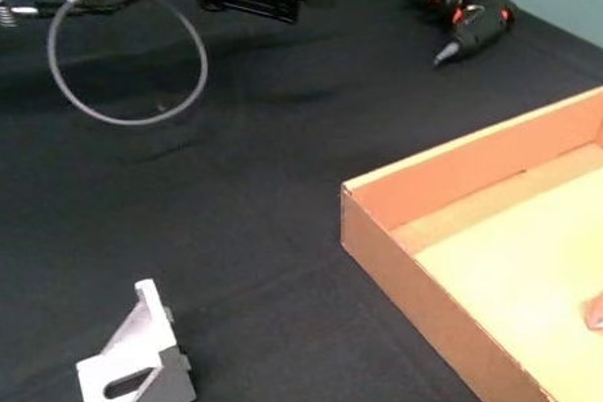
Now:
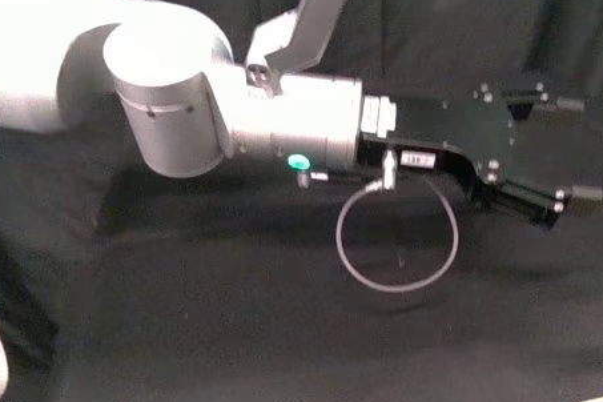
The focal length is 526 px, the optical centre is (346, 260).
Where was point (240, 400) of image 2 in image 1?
out of view
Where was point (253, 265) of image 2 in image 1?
out of view
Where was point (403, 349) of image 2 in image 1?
[170, 189]
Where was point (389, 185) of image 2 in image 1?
out of view
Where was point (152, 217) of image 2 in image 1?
out of view
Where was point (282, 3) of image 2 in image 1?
out of view
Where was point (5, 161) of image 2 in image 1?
out of view
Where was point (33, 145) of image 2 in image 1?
out of view
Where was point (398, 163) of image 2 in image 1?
out of view
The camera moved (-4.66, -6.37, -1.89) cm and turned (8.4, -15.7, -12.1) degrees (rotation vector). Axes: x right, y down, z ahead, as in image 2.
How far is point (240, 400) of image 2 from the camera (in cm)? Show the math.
Same point in image 1: out of view, so can't triangulate
Depth ~ 30.5 cm
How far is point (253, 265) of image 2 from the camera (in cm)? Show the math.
Same point in image 1: out of view, so can't triangulate
Depth ~ 40.1 cm
